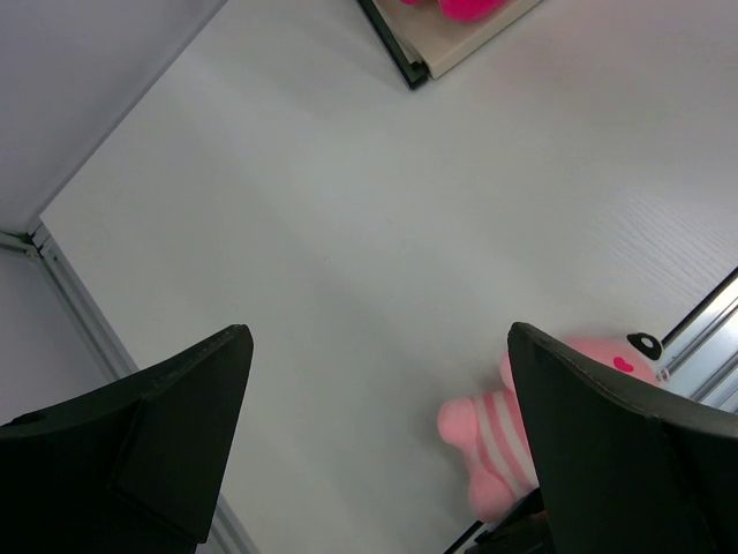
I need to move sideways to line up with the pale pink striped doll seen at (482, 426), and the move is three inches to the right.
Ignoring sideways offset, the pale pink striped doll seen at (482, 426) is ahead of the fingertips along the gripper's pointing direction by three inches.
